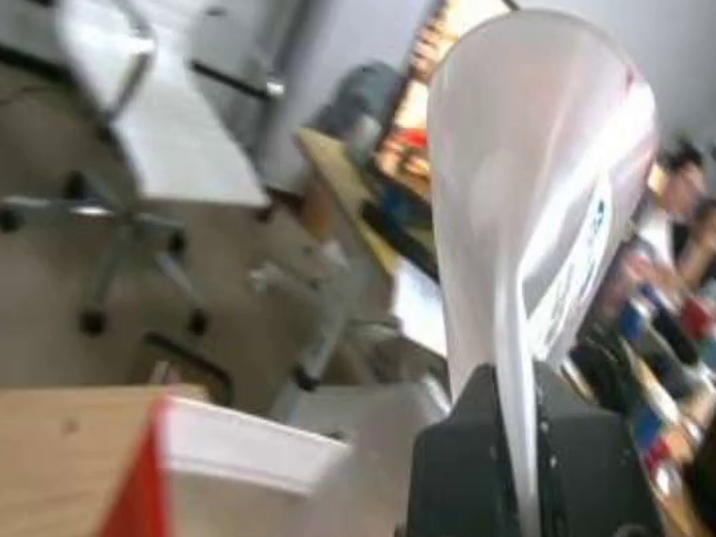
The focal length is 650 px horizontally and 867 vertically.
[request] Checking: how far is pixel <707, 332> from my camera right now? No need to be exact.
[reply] 2.4 m
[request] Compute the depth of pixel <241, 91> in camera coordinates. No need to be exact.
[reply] 2.7 m
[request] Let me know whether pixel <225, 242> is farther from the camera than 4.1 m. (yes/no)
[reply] no
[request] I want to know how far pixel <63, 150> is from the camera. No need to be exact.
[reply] 2.4 m
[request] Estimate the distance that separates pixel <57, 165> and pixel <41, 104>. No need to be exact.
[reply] 0.3 m
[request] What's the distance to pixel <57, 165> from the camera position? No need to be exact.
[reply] 2.3 m
